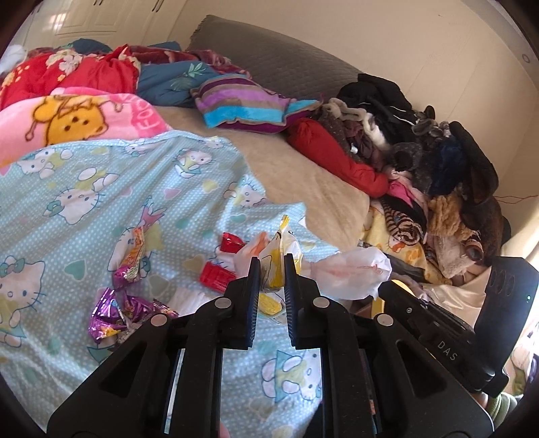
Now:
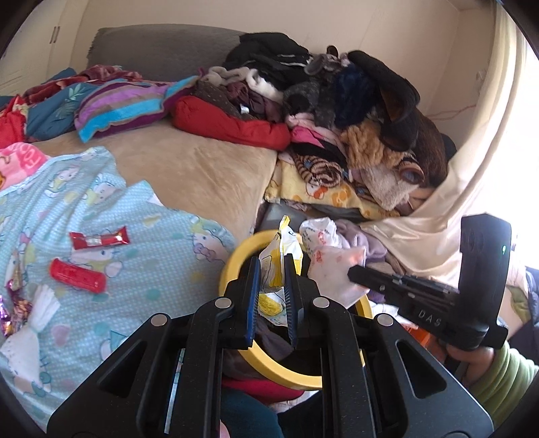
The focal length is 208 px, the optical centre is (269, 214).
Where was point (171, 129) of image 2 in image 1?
[287, 145]
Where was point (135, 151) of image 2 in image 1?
[263, 158]
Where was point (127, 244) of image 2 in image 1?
hidden
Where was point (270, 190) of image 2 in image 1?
[359, 233]
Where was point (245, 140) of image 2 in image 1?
[353, 180]
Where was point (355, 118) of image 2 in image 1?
[445, 190]
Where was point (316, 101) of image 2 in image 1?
[418, 163]
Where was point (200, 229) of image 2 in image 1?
hidden
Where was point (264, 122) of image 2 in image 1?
[370, 168]
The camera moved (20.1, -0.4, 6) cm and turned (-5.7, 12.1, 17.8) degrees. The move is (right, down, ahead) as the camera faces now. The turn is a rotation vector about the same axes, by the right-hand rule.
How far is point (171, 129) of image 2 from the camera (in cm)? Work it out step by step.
Match in image 1: (287, 145)
Lens distortion: too large to triangulate
Estimated depth ≈ 71.8 cm
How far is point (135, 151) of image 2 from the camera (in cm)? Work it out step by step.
Match in image 1: (263, 158)
Lens distortion: too large to triangulate
Estimated depth ≈ 51.3 cm
